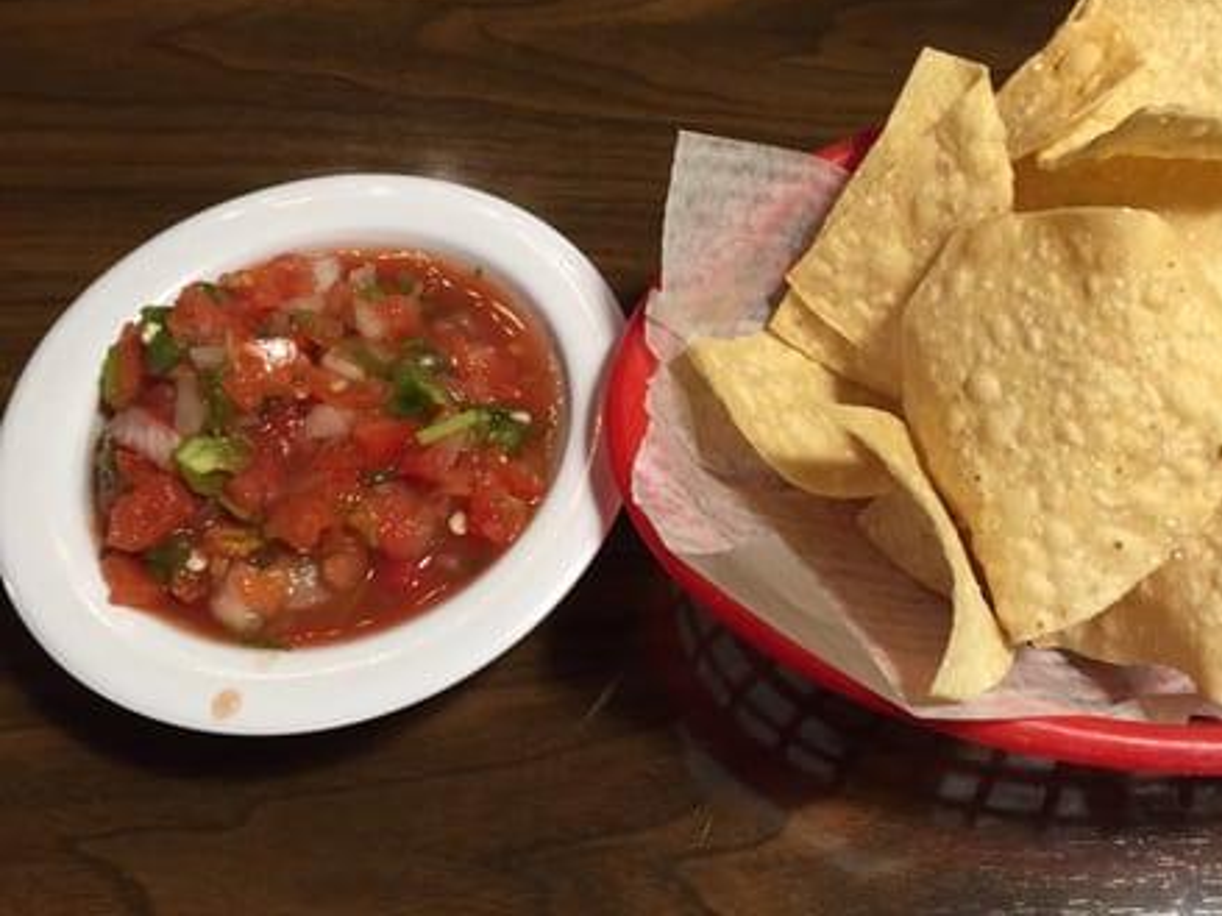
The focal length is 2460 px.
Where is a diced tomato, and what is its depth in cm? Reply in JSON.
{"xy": [148, 510], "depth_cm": 44.8}
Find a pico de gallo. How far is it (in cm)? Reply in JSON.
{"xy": [318, 441], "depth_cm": 45.8}
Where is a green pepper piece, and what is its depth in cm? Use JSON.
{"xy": [482, 427], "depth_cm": 46.1}
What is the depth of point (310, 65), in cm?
57.1
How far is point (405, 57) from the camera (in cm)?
57.1
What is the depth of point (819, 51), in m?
0.56
